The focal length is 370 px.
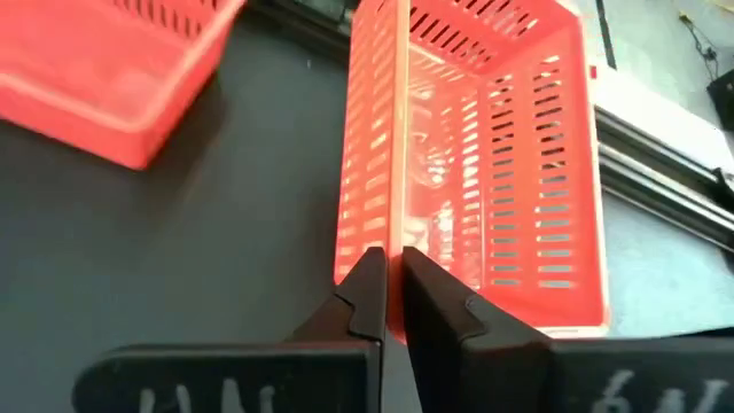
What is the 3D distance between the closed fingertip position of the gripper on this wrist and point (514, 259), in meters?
0.10

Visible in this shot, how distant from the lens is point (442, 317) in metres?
0.07

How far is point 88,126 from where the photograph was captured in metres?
0.16

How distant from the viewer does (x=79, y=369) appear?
0.14 metres

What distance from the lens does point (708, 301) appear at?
299 millimetres

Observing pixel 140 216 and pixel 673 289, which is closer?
pixel 140 216

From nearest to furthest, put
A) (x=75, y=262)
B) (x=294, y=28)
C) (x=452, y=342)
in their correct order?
(x=452, y=342), (x=75, y=262), (x=294, y=28)

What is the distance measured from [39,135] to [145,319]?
0.332 feet

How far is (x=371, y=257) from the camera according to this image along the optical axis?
97 millimetres

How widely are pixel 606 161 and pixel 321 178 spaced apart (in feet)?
0.75

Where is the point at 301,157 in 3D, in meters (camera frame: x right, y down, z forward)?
(-0.037, -0.029, 0.218)

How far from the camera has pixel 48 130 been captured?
16.8 centimetres

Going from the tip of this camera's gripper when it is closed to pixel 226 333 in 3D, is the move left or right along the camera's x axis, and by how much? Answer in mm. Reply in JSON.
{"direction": "left", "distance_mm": 73}

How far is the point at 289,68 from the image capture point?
241mm

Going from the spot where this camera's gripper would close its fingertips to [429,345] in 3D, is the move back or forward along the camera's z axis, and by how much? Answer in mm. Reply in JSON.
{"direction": "back", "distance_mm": 34}

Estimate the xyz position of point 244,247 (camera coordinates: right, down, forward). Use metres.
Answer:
(-0.060, 0.020, 0.185)

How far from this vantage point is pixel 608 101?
1.066 ft

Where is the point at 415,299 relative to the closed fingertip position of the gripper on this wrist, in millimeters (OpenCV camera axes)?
(1, 2, -25)

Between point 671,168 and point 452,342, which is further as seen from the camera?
point 671,168

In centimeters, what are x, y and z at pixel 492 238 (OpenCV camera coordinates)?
(6.8, 1.6, 19.8)

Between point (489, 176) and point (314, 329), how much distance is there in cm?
16.7

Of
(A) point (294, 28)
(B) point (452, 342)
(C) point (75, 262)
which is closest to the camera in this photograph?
(B) point (452, 342)

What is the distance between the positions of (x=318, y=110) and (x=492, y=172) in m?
0.11

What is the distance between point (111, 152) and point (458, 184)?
17.4cm

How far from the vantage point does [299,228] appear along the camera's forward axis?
0.20m

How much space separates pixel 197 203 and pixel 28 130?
82mm
